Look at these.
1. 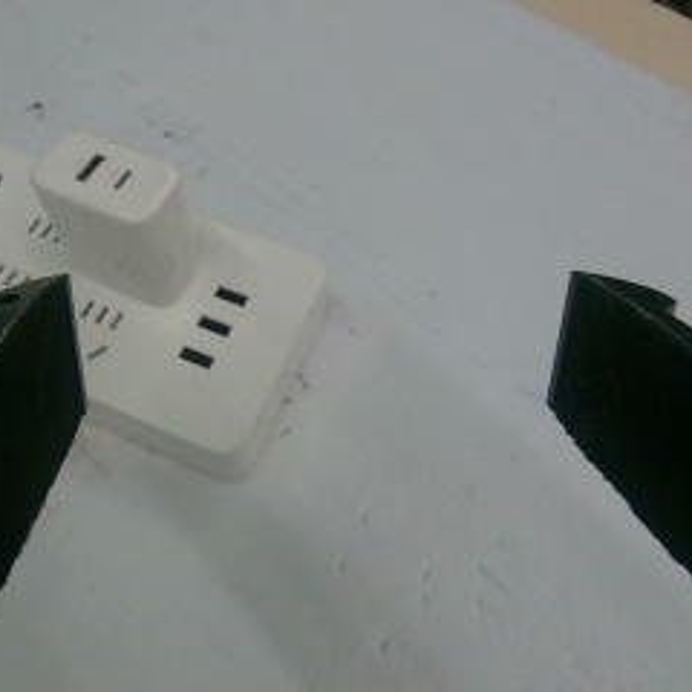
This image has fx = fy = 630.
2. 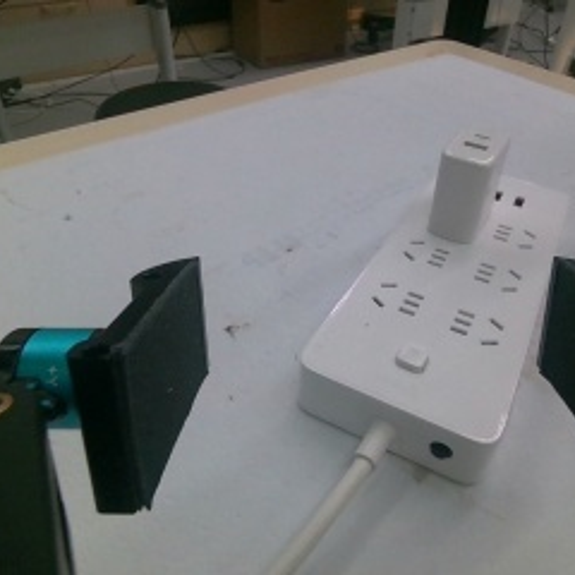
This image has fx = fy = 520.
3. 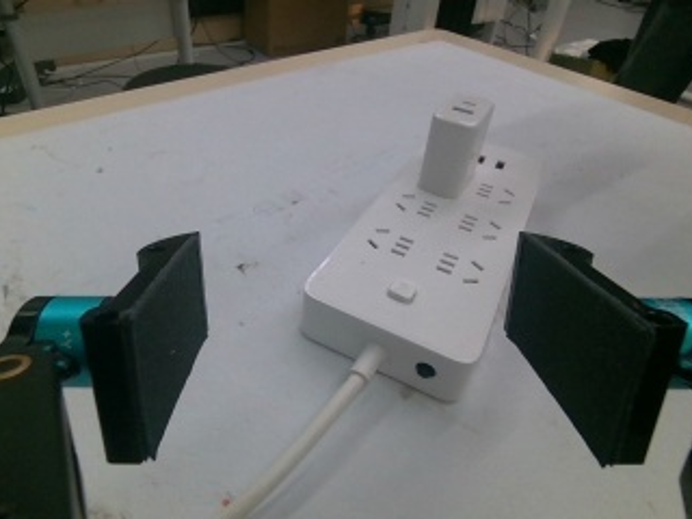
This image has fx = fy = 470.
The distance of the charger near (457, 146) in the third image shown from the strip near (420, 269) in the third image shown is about three inches.
